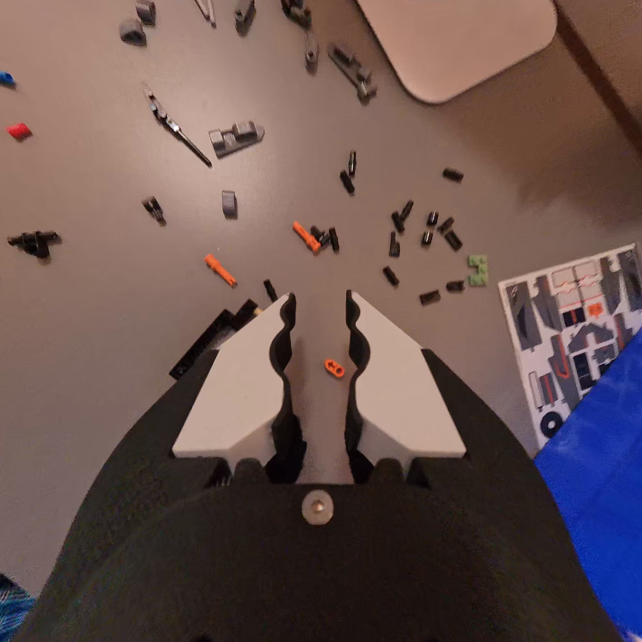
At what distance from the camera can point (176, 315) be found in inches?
7.16

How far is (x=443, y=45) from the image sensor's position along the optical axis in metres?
0.217

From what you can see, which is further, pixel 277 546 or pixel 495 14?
pixel 495 14

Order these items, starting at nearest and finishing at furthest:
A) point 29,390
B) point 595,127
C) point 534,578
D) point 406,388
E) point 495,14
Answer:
point 534,578 < point 406,388 < point 29,390 < point 495,14 < point 595,127

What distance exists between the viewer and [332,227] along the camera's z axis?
0.198 meters

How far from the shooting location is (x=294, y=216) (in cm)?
19.8

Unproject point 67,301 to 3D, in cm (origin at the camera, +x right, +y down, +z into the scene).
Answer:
(-16.0, -1.2, 17.0)

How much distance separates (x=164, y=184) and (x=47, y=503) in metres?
0.215

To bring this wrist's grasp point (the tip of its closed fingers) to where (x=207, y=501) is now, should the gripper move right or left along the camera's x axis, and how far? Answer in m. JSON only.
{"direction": "left", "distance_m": 0.021}

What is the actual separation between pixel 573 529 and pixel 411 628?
0.722 feet

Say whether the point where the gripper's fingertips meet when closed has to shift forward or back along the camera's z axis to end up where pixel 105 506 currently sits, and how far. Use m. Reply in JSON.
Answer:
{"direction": "back", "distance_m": 0.100}

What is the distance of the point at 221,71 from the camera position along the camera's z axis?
189 mm

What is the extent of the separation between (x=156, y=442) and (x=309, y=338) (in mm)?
138

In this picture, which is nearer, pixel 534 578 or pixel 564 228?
pixel 534 578

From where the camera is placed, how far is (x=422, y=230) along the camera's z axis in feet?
0.708

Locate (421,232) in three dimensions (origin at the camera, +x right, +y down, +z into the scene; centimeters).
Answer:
(8.0, -7.1, 21.5)

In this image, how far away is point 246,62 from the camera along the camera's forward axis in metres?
0.192

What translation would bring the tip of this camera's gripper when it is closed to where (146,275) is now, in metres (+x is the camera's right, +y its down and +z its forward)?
(-0.116, -0.015, 0.026)

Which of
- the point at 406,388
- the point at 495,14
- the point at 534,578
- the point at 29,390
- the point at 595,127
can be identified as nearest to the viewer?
the point at 534,578

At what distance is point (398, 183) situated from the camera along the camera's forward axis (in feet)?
0.697

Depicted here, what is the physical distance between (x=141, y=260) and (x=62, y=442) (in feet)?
0.407

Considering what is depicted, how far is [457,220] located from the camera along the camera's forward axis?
221mm

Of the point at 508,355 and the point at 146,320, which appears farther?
the point at 508,355

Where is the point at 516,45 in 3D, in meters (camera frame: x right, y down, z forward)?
(0.166, -0.235, 0.229)

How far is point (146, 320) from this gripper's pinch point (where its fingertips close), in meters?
0.120

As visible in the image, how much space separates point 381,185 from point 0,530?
13.25 inches

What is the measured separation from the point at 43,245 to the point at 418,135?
27.3 centimetres
